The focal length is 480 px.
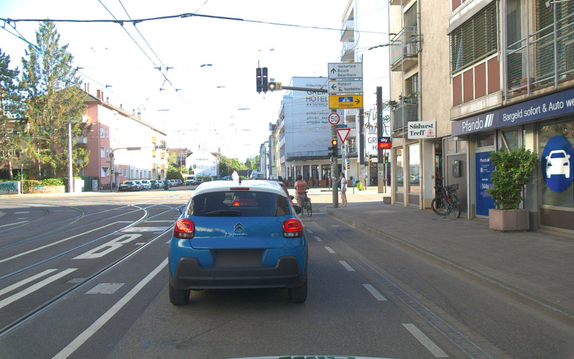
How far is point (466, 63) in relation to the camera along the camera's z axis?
1366cm

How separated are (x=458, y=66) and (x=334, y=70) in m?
9.35

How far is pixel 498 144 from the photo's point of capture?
1342 centimetres

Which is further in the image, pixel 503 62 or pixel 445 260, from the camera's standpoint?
pixel 503 62

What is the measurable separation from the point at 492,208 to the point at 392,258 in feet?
13.0

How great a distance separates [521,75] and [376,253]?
525 cm

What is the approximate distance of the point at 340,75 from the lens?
23254 mm

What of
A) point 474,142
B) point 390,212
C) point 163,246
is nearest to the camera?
point 163,246

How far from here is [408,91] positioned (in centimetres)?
2109

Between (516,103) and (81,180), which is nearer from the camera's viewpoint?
(516,103)

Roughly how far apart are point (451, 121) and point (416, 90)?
13.6 feet

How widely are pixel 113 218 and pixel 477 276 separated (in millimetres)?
15041

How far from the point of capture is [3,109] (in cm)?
5754

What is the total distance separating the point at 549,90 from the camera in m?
9.99

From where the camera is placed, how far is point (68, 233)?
1384cm

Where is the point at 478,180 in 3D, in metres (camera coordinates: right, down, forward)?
(5.67, 0.12, 14.67)

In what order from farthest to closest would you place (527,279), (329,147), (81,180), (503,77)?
(329,147)
(81,180)
(503,77)
(527,279)

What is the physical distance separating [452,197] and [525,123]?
4096 mm

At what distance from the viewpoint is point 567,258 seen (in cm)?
777

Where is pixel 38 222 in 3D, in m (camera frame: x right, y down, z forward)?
(-9.14, 1.58, 17.43)

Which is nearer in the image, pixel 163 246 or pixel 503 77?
pixel 163 246

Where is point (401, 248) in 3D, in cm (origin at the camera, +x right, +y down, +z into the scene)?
(239, 149, 1051)

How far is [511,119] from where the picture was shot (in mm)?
11678
